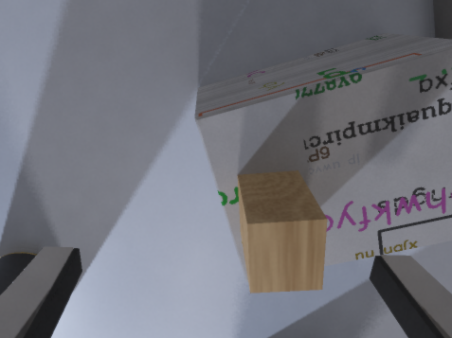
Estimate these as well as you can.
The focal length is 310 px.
Give me the in-plane correction for aiming the gripper at the block @ (281, 232).
Answer: right by 0.6 inches and up by 0.6 inches
fingertips to the box @ (349, 140), full move in tool frame pls
Answer: right by 1.7 inches, up by 1.3 inches and forward by 0.9 inches
How much do the fingers need to go left or right to get in line with the surface at (134, 8)?
Answer: left by 1.5 inches
wrist camera: gripper needs up or down to point at the surface at (134, 8)?
Answer: up
